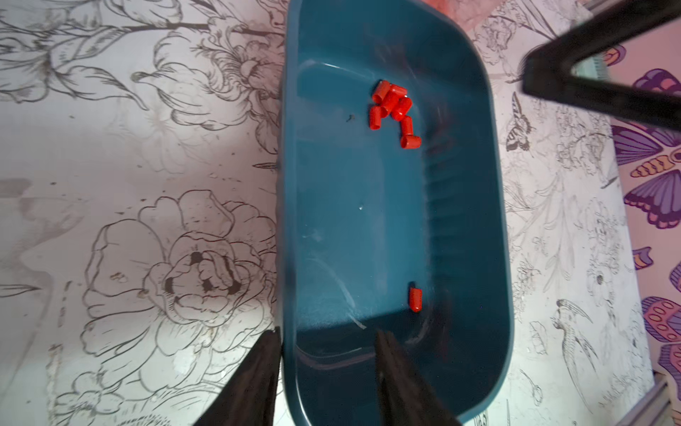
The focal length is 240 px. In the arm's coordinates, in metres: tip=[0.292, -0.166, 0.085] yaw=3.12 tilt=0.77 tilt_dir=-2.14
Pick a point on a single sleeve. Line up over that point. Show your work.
Single sleeve: at (415, 299)
Going straight down, the gripper lands at: (278, 308)
Offset right in the picture ≈ 0.114 m
Offset up in the picture ≈ -0.003 m
Picture right, in the arm's axes = (cos(yaw), sin(yaw)) = (cos(3.12), sin(3.12)) = (-1.000, 0.022)
Picture up, in the arm's axes = (-sin(yaw), cos(yaw)) = (-0.022, -1.000)
Move = offset right * picture right + offset up * picture up = 0.114 * (-1.000, 0.022) + (-0.003) * (-0.022, -1.000) = (-0.114, 0.006) m
Target = tip + move = (0.292, -0.166) + (-0.114, 0.006) = (0.178, -0.160) m
Length of the move = sqrt((-0.114)^2 + 0.006^2) = 0.114 m
Already lined up (within 0.02 m)? 0.114 >= 0.02, so no
